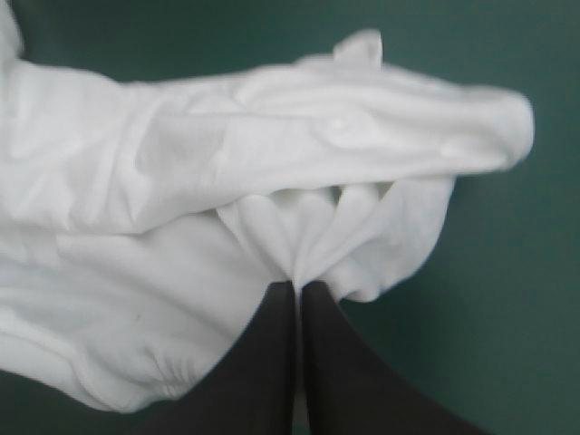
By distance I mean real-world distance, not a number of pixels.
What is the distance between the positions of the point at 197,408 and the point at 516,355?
0.206m

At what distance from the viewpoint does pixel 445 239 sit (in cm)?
23.3

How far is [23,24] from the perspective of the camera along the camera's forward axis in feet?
0.977

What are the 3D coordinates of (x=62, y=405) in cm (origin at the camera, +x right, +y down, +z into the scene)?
(-13.2, 12.2, 26.4)

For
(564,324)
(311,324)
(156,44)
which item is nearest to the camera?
(311,324)

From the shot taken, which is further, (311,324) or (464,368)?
(464,368)

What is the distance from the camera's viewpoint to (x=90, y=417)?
260mm

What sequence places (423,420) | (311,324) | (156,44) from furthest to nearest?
(156,44) → (311,324) → (423,420)

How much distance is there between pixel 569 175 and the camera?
0.731ft

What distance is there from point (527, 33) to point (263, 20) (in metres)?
0.141

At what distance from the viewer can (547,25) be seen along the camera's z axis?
0.229m

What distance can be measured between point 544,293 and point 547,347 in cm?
2.6

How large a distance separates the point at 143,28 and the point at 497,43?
20.4 centimetres

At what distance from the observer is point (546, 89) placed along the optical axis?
0.227 meters

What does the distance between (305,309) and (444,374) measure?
0.161 meters

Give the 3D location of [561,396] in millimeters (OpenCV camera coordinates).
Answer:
(131, 97, 218)

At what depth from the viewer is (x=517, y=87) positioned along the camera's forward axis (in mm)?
230

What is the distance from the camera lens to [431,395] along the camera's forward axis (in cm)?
22.9

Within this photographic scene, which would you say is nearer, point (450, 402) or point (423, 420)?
point (423, 420)

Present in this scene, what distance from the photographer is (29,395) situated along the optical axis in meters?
0.270

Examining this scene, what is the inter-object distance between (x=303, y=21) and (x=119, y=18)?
11.8 centimetres

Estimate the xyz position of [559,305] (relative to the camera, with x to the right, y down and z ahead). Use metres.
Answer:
(0.132, 0.053, 0.220)
